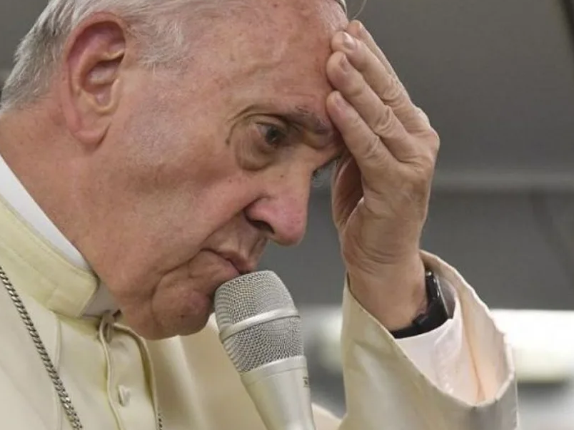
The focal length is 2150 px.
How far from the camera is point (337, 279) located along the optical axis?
18.9ft

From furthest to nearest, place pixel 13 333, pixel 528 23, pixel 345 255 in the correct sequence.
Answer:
1. pixel 528 23
2. pixel 345 255
3. pixel 13 333

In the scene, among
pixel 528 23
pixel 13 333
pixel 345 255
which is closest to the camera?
pixel 13 333

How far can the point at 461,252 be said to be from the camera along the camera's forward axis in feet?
18.8

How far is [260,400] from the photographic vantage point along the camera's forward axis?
234 centimetres

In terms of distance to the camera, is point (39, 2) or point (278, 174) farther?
point (39, 2)

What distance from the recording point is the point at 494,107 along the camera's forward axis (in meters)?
5.20

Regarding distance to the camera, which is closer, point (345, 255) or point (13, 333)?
point (13, 333)

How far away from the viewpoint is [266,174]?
266 centimetres

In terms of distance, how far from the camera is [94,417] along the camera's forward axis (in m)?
2.69

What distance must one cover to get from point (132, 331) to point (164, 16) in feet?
1.63

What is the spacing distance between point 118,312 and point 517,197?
279 cm

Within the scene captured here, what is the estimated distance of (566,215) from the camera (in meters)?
5.57

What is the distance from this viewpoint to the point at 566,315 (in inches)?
221

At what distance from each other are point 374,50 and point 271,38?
0.32 meters

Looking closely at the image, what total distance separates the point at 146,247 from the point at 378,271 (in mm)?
674

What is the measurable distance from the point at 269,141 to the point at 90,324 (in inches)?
15.2

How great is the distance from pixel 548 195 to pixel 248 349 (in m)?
3.25

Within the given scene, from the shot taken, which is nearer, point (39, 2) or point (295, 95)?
point (295, 95)

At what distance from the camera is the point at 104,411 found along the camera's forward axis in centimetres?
275

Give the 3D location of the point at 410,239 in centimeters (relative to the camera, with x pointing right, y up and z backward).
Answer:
(19, -4, -323)

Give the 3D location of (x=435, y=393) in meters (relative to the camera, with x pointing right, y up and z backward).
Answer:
(0.21, -0.25, -3.05)

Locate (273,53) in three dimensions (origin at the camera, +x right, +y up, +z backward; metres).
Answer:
(-0.02, 0.20, -2.64)
